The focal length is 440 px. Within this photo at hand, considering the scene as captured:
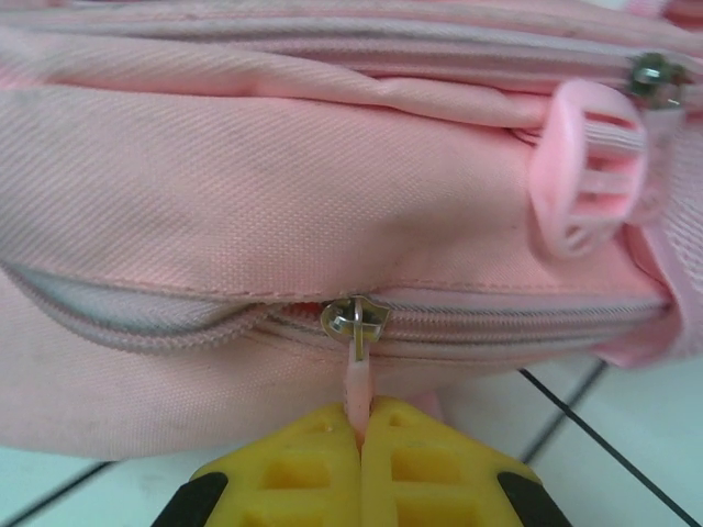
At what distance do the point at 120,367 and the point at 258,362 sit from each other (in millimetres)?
30

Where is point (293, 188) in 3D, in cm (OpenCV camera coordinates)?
(-1.0, -1.4, 7.4)

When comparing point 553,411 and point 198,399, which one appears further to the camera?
point 553,411

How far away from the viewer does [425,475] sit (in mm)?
71

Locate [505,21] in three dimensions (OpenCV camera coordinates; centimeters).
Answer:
(3.1, -4.9, 8.5)

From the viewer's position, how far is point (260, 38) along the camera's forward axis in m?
0.074

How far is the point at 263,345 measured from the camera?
0.310 feet

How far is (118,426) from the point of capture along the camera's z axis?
4.06 inches

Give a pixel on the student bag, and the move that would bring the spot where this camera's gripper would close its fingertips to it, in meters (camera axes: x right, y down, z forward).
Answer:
[275, 187], offset (-0.015, -0.048, -0.020)

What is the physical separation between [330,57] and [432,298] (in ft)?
0.173

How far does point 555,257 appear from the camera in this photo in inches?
4.09

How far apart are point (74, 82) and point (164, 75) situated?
0.014m

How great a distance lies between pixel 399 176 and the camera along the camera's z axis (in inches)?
3.19

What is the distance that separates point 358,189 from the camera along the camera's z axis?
0.078 metres

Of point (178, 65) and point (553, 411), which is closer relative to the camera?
point (178, 65)

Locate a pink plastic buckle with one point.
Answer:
(582, 165)

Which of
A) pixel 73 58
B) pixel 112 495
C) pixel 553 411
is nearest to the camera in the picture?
pixel 73 58

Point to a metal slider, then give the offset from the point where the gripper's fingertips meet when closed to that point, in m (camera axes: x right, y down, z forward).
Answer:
[354, 316], offset (-0.001, -0.025, -0.007)

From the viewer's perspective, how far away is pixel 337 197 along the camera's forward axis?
0.251 feet

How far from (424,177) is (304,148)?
0.024 m
